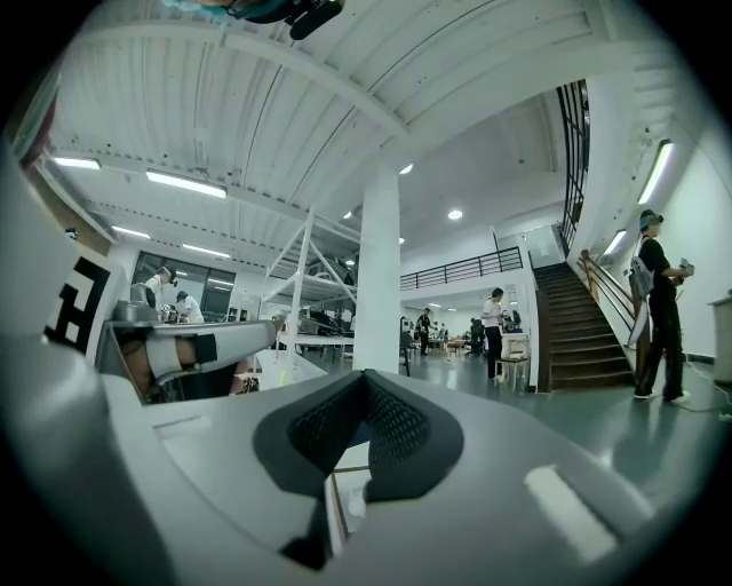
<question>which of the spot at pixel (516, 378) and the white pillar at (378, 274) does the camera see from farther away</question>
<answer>The spot at pixel (516, 378).</answer>
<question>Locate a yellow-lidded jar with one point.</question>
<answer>No yellow-lidded jar in view.</answer>
